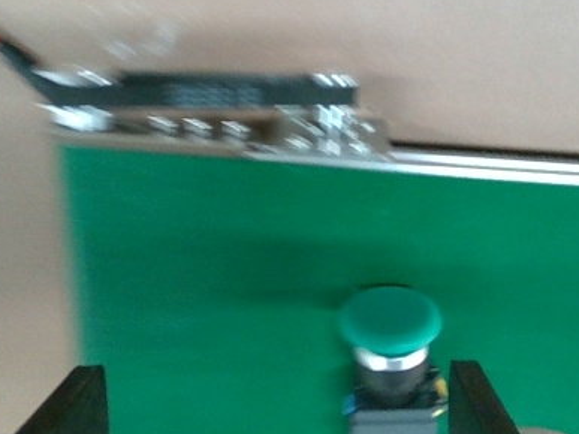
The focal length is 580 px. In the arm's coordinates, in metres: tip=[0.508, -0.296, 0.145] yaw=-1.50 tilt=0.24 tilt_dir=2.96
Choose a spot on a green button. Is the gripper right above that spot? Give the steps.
Green button: at (388, 321)
Where the gripper would land: (303, 249)
Offset right in the picture ≈ 0.035 m
Offset up in the picture ≈ -0.027 m
Picture right, in the arm's axes = (cos(yaw), sin(yaw)) = (cos(-1.50), sin(-1.50)) = (0.071, -0.997)
Picture up, in the arm's axes = (-sin(yaw), cos(yaw)) = (0.997, 0.071)
Move = offset right · picture right + offset up · picture up = 0.035 · (0.071, -0.997) + (-0.027) · (0.997, 0.071) = (-0.024, -0.037) m
New position = tip + move = (0.508, -0.296) + (-0.024, -0.037) = (0.484, -0.333) m
Length of the move = √((-0.024)² + (-0.037)²) = 0.044 m
Lined up (within 0.02 m)? 0.044 ≥ 0.02, so no
